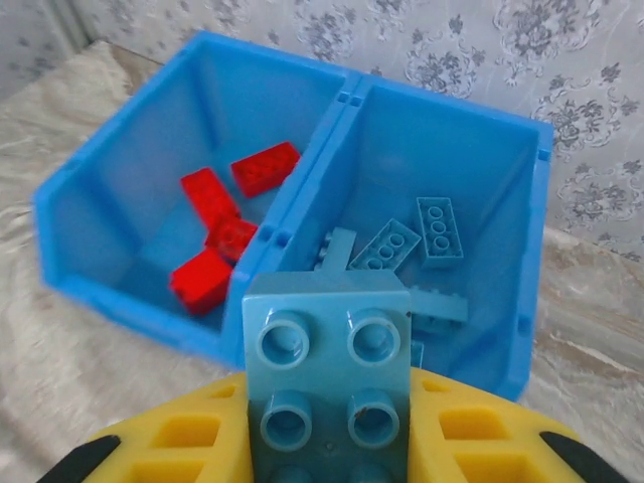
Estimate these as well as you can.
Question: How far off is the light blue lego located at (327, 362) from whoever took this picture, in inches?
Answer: 2.9 in

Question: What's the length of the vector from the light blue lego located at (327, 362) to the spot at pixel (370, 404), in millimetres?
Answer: 11 mm

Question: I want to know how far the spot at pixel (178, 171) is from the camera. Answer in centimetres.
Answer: 36.5 cm

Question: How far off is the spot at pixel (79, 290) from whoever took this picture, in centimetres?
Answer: 27.0 cm

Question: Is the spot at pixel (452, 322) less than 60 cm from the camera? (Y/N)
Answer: Y

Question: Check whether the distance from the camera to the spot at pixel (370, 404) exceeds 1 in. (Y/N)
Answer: Y

